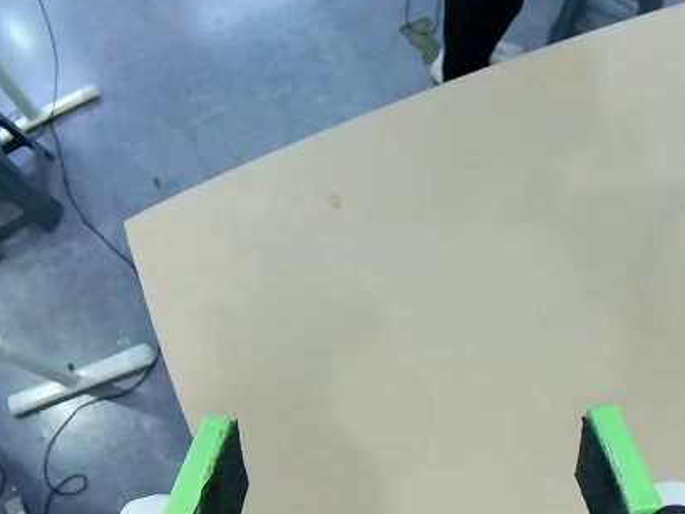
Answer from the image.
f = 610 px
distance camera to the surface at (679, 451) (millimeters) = 575
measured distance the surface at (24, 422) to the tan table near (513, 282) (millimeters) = 1547
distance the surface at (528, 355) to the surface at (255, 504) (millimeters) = 339
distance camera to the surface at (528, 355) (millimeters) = 640
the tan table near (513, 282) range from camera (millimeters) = 674
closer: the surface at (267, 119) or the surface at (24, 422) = surface at (24, 422)
